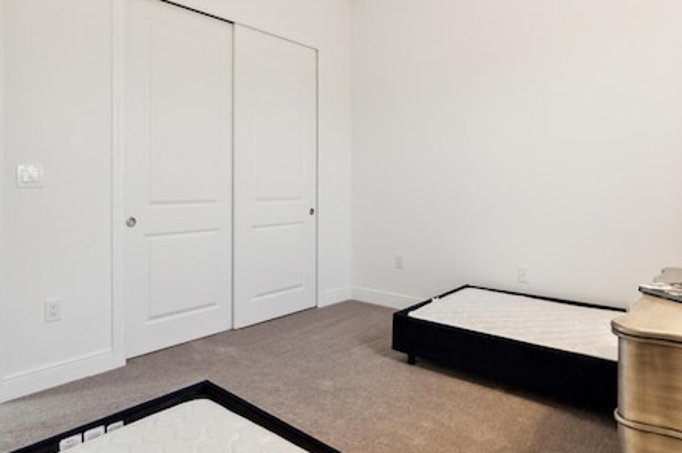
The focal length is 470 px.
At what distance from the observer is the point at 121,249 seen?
2790 mm

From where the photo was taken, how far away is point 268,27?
11.4 ft

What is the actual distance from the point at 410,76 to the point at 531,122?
1.10 meters

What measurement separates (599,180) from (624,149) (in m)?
0.23

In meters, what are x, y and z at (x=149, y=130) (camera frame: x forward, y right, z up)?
(2.90, -1.19, 0.60)

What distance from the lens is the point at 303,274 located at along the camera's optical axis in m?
3.99

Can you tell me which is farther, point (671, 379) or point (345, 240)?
point (345, 240)

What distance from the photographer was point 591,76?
2872 mm

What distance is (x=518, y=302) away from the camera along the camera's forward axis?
9.87 ft

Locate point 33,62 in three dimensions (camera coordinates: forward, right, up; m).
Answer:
(2.37, -1.56, 0.84)

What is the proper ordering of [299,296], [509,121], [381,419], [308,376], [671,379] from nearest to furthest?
[671,379] → [381,419] → [308,376] → [509,121] → [299,296]

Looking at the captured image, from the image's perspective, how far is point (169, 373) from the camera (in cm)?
273

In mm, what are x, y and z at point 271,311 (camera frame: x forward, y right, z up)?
(3729, -540, -656)

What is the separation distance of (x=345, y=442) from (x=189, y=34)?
2.62 meters

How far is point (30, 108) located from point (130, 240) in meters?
0.90

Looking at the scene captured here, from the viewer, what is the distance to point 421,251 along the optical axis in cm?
382

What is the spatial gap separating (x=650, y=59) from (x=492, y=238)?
1507 mm

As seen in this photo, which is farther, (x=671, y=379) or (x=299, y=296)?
(x=299, y=296)

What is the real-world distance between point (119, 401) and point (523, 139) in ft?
9.50

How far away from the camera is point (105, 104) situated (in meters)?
2.65

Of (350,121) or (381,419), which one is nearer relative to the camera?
(381,419)

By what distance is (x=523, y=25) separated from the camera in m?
3.13

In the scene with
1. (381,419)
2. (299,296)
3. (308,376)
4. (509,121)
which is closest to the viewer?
(381,419)
